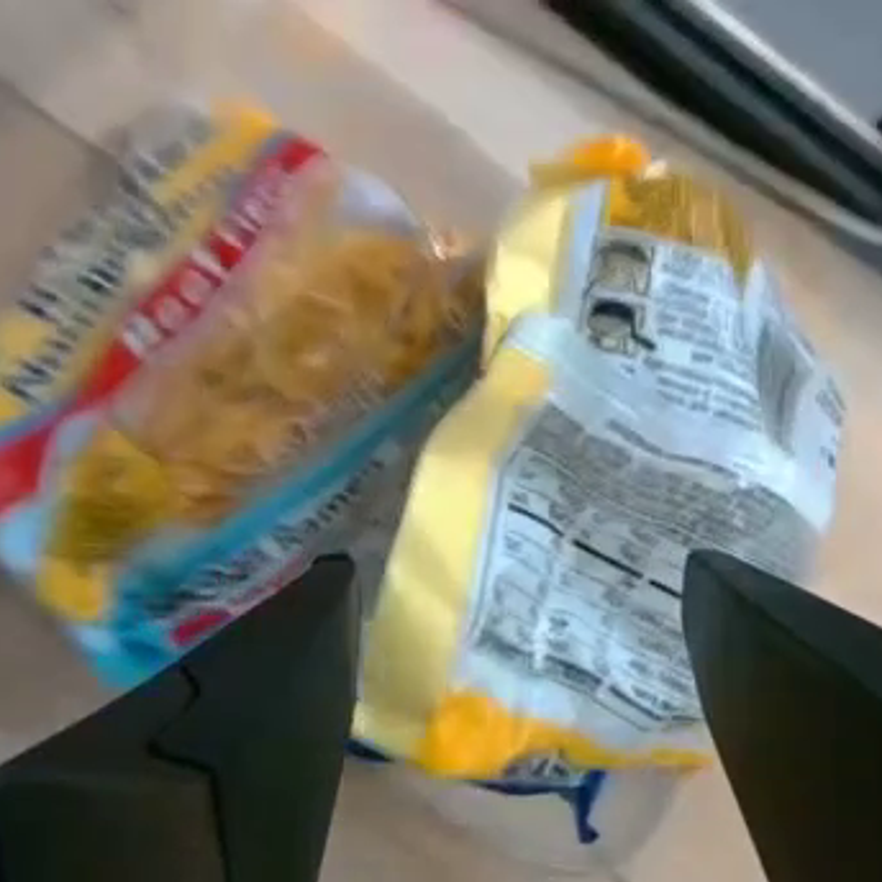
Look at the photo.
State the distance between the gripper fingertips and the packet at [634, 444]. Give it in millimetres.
37 millimetres.
